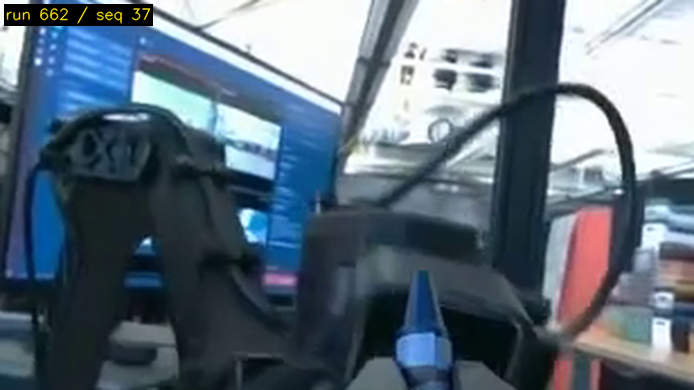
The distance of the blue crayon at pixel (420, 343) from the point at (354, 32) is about 154.7 inches.
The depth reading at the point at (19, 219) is 35.1 inches.
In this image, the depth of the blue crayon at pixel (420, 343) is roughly 4.2 inches.
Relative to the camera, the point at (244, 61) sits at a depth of 49.4 inches.
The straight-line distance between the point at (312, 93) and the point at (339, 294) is 47.2 inches.
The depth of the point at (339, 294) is 9.8 inches.
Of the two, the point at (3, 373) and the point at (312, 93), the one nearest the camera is the point at (3, 373).
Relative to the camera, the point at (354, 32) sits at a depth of 155.2 inches.
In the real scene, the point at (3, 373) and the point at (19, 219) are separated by 8.1 inches, point to point.
